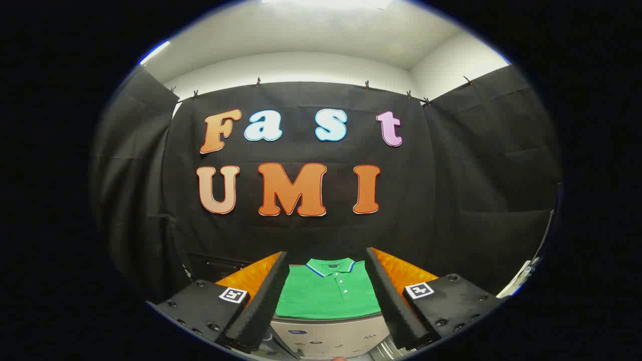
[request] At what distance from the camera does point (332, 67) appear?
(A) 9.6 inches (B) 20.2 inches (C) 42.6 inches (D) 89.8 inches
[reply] C
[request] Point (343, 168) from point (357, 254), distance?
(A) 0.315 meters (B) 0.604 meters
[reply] B
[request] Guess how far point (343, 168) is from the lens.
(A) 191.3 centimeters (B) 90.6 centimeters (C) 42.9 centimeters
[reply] B
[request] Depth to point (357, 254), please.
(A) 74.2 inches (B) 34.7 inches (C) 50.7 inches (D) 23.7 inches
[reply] B
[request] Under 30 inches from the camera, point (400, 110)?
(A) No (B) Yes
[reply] A
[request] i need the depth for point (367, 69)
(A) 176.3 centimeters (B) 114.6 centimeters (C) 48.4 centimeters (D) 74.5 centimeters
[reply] B
